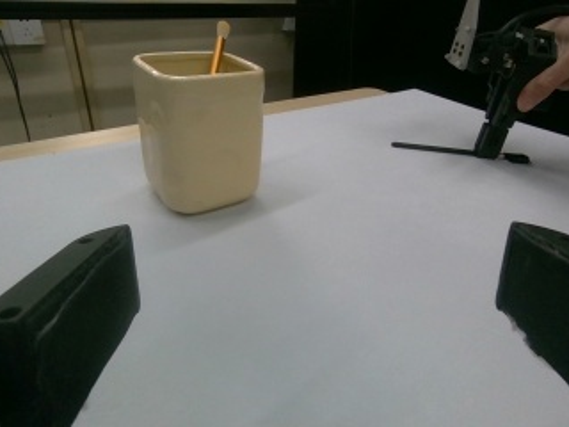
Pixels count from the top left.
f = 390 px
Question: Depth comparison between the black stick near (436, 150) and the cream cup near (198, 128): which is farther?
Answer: The black stick.

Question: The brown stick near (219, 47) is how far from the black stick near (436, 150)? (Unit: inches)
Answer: Roughly 11.2 inches.

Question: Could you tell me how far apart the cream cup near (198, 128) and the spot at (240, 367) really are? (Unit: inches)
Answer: Roughly 6.2 inches.

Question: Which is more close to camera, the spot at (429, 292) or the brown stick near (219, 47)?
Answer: The spot at (429, 292).

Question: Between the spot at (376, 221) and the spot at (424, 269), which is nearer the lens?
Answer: The spot at (424, 269).

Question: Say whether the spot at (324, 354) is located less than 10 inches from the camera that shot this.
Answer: Yep.

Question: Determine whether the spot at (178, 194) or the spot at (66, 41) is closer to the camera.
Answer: The spot at (178, 194).

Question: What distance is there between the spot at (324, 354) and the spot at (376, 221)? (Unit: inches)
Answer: Roughly 5.8 inches.

